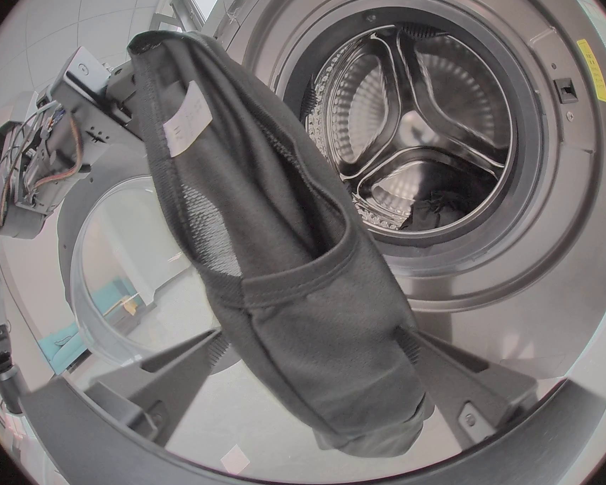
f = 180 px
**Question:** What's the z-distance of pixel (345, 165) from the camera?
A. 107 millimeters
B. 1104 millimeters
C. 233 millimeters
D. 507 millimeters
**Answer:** D

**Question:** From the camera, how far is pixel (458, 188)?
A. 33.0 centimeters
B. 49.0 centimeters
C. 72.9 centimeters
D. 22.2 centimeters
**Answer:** A

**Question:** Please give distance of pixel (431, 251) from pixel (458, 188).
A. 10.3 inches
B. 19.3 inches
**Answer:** A

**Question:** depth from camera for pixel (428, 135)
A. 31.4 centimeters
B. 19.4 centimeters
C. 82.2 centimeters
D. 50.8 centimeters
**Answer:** A

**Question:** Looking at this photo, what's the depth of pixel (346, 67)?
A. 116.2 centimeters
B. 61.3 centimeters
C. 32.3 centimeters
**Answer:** C

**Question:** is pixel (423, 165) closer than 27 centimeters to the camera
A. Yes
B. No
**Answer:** B

